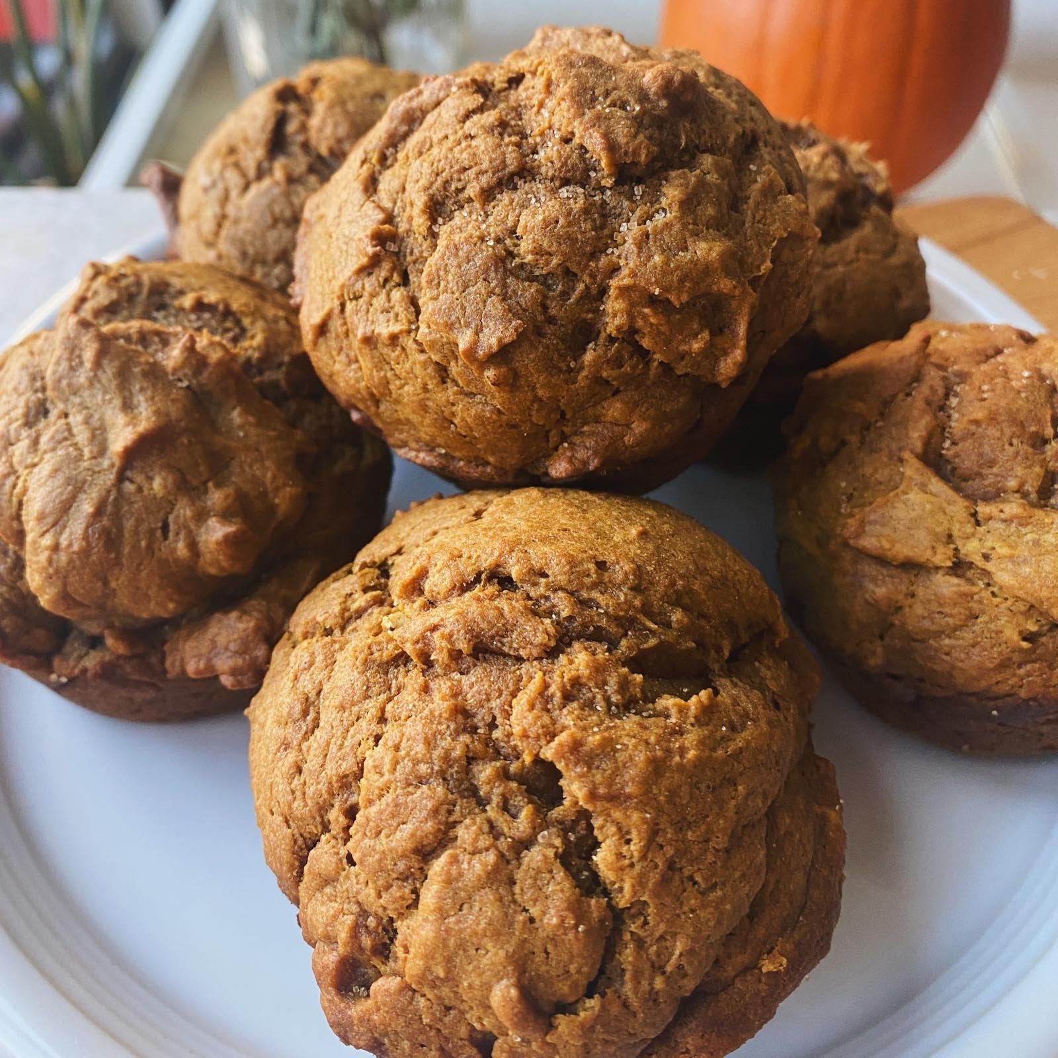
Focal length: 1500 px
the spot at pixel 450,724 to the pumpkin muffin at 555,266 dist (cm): 6.5
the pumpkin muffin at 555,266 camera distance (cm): 20.9
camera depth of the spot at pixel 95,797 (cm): 24.4
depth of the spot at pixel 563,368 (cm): 21.3
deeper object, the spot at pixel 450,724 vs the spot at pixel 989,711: spot at pixel 989,711
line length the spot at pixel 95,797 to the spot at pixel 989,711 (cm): 14.3
